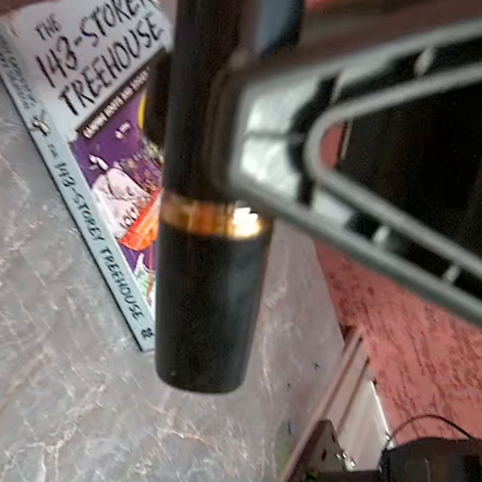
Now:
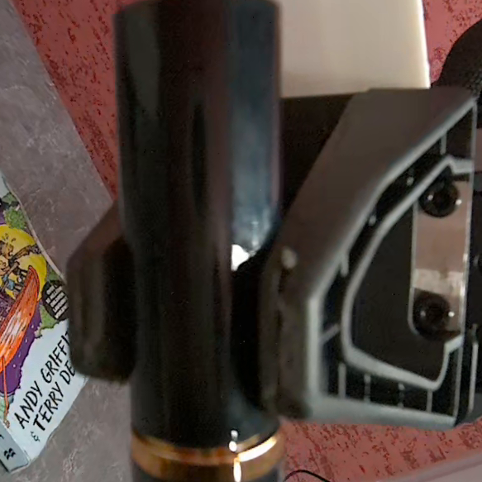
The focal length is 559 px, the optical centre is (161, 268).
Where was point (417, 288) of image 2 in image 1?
moved
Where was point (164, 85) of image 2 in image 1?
moved
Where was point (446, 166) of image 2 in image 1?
moved
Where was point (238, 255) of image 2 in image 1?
moved
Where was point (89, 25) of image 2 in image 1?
out of view
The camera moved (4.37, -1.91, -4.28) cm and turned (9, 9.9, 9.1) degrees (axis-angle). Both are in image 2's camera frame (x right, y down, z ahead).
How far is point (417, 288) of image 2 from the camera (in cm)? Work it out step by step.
Same point in image 1: it moved, so can't triangulate
Depth by eye ~ 11.4 cm
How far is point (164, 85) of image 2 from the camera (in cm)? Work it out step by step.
Same point in image 1: it moved, so can't triangulate
Depth by eye ~ 6.0 cm
